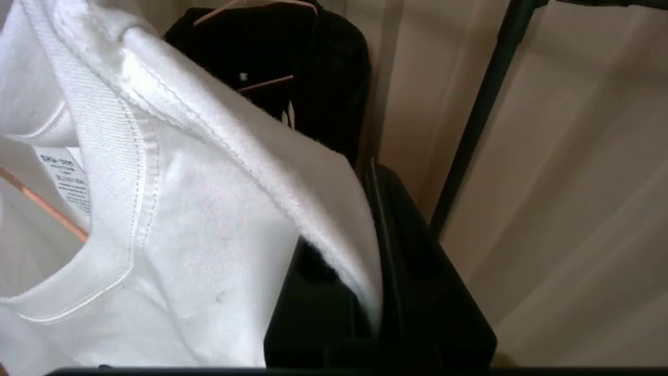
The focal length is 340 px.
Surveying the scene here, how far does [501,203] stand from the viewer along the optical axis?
71.3 centimetres

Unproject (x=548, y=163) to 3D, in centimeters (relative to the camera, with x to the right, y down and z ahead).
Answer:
(39.5, -4.4, 60.7)

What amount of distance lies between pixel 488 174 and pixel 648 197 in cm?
24.8

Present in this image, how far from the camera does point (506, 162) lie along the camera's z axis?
0.65m

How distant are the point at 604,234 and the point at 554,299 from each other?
9.17 inches

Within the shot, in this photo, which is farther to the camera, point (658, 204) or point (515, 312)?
point (515, 312)

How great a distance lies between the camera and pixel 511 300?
0.86m

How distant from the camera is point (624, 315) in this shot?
0.70 metres

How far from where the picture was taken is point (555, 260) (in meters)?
0.72

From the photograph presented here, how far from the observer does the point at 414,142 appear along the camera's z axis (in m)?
0.74

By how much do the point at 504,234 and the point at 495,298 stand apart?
0.778ft

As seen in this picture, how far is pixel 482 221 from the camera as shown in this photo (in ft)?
2.54

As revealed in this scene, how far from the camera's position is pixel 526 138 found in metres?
0.60

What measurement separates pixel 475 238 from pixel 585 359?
1.352 feet

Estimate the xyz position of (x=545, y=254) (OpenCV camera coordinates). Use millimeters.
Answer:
(464, 144, 723)

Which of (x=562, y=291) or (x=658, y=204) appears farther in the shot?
(x=562, y=291)

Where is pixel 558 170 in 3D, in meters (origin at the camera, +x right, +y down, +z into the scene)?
(0.411, -0.031, 0.603)

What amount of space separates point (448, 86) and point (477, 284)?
559mm

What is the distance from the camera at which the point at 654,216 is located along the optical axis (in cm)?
55.3

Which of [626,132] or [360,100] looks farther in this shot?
[360,100]

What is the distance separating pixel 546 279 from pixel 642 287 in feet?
0.54
